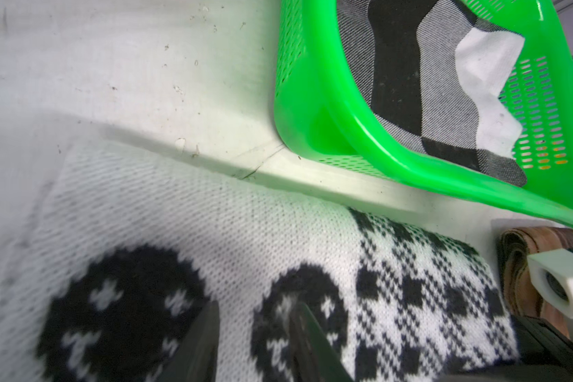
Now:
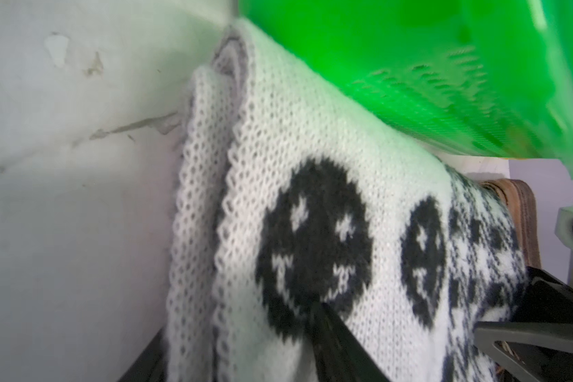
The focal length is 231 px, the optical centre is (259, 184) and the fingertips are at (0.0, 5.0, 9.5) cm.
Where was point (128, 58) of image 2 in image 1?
[211, 147]
